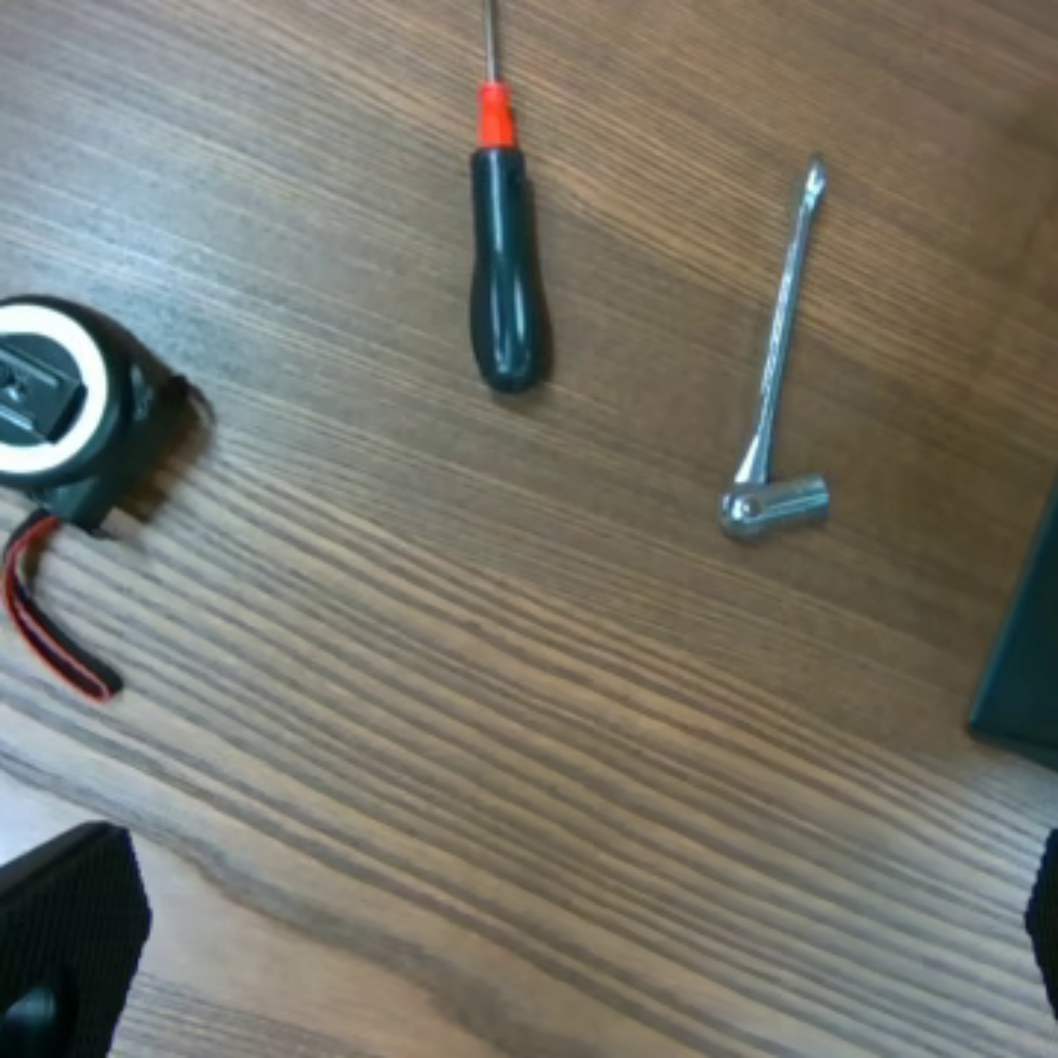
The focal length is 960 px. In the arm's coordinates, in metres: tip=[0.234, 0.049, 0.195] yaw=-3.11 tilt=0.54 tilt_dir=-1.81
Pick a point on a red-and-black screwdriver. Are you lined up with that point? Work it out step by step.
Red-and-black screwdriver: pixel (506, 289)
Spot straight below the gripper: (482, 675)
Error right in the picture: about 0.004 m
Error up in the picture: about 0.119 m
Picture right, in the arm's axes = (cos(yaw), sin(yaw)) = (cos(-3.11), sin(-3.11)) = (-1.000, -0.032)
Picture up, in the arm's axes = (-sin(yaw), cos(yaw)) = (0.032, -1.000)
Move = error right * picture right + error up * picture up = 0.004 * (-1.000, -0.032) + 0.119 * (0.032, -1.000) = (0.000, -0.119) m
Goal = tip + move = (0.234, 0.049) + (0.000, -0.119) = (0.234, -0.070) m
Distance to move = sqrt(0.000^2 + (-0.119)^2) = 0.119 m
Lined up (within 0.02 m)? 0.119 >= 0.02, so no
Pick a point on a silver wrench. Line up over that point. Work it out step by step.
Silver wrench: pixel (759, 504)
Spot straight below the gripper: (482, 675)
Error right in the picture: about 0.087 m
Error up in the picture: about 0.056 m
Picture right, in the arm's axes = (cos(yaw), sin(yaw)) = (cos(-3.11), sin(-3.11)) = (-1.000, -0.032)
Picture up, in the arm's axes = (-sin(yaw), cos(yaw)) = (0.032, -1.000)
Move = error right * picture right + error up * picture up = 0.087 * (-1.000, -0.032) + 0.056 * (0.032, -1.000) = (-0.085, -0.059) m
Goal = tip + move = (0.234, 0.049) + (-0.085, -0.059) = (0.149, -0.010) m
Distance to move = sqrt((-0.085)^2 + (-0.059)^2) = 0.103 m
Lined up before the move (within 0.02 m)? 0.103 >= 0.02, so no
